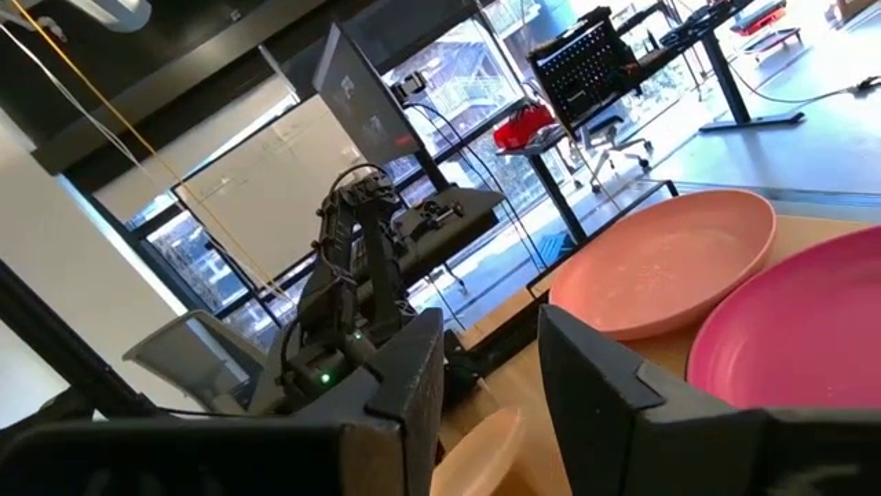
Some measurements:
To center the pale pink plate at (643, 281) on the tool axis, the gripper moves 0.172 meters right and 0.122 meters down.
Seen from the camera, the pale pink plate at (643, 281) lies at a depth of 0.419 meters.
